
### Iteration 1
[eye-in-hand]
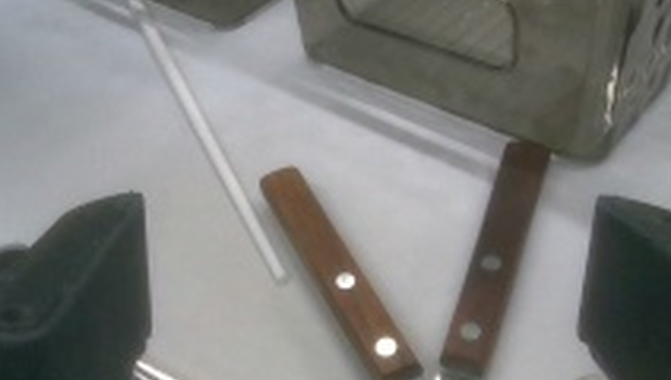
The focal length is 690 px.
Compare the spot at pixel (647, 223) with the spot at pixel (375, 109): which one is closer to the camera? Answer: Depth-wise, of the spot at pixel (647, 223) and the spot at pixel (375, 109), the nearer is the spot at pixel (647, 223).
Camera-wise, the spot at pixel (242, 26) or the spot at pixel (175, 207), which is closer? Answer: Weighing the spot at pixel (242, 26) against the spot at pixel (175, 207) for camera distance, the nearer is the spot at pixel (175, 207).
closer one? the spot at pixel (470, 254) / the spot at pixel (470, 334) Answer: Between the spot at pixel (470, 254) and the spot at pixel (470, 334), the one closer to the camera is the spot at pixel (470, 334).

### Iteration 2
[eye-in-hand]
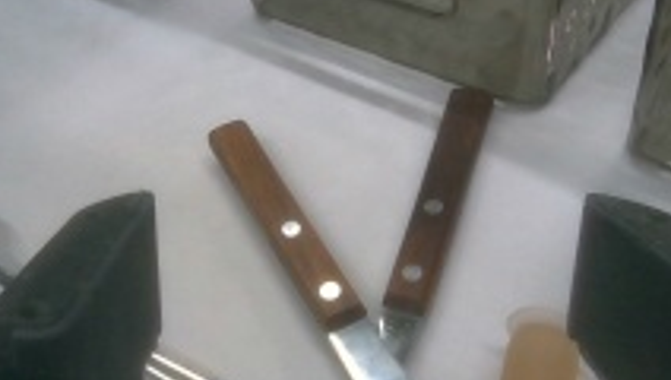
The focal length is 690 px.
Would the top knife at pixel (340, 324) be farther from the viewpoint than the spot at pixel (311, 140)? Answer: no
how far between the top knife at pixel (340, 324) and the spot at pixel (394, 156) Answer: The spot at pixel (394, 156) lies at a distance from the top knife at pixel (340, 324) of about 7.7 cm.

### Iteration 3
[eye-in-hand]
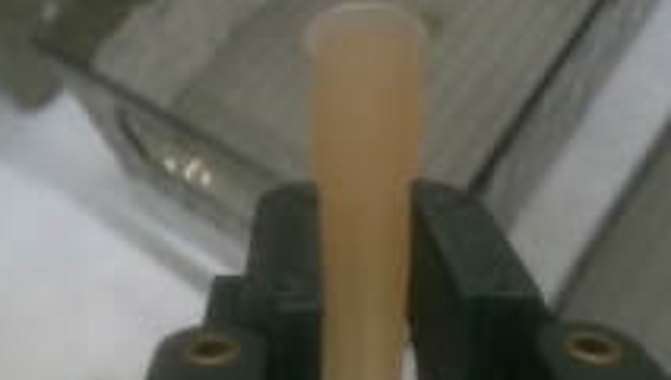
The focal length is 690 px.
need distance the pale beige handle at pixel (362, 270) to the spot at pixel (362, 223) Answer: As the crow flies, the pale beige handle at pixel (362, 270) to the spot at pixel (362, 223) is 0.6 cm.
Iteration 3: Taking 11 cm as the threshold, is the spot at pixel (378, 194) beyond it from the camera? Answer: no

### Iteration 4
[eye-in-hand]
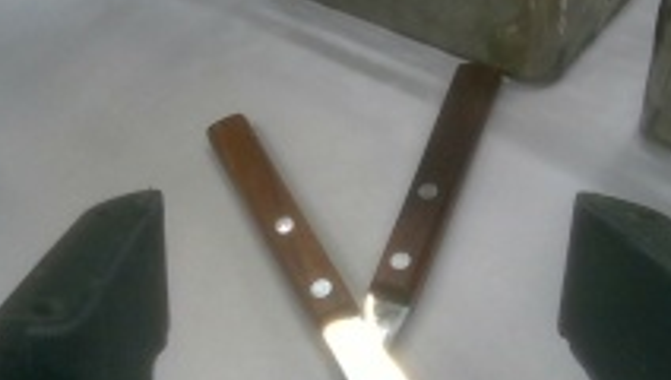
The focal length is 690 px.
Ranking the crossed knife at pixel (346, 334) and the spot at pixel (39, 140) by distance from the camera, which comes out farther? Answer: Comparing the spot at pixel (39, 140) and the crossed knife at pixel (346, 334), the more distant object is the spot at pixel (39, 140).
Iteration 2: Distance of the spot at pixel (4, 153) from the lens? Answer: The camera's distance to the spot at pixel (4, 153) comes out to 28.4 cm.
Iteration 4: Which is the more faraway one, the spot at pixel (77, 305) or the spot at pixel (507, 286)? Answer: Comparing the spot at pixel (507, 286) and the spot at pixel (77, 305), the more distant object is the spot at pixel (507, 286).
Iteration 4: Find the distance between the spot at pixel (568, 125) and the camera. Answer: From where the picture was taken, the spot at pixel (568, 125) is about 23.5 cm away.
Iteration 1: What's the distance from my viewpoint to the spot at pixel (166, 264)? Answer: Looking through the camera, the spot at pixel (166, 264) is about 24.9 cm away.
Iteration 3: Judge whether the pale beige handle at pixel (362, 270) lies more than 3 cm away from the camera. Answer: yes
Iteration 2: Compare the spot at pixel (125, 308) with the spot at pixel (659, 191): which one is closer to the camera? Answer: Between the spot at pixel (125, 308) and the spot at pixel (659, 191), the one more in the foreground is the spot at pixel (125, 308).
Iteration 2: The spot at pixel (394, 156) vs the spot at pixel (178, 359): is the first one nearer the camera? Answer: no
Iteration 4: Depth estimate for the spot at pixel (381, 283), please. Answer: Looking through the camera, the spot at pixel (381, 283) is about 19.7 cm away.
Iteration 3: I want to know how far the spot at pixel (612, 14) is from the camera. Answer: The estimated depth of the spot at pixel (612, 14) from the camera is 21.7 cm.
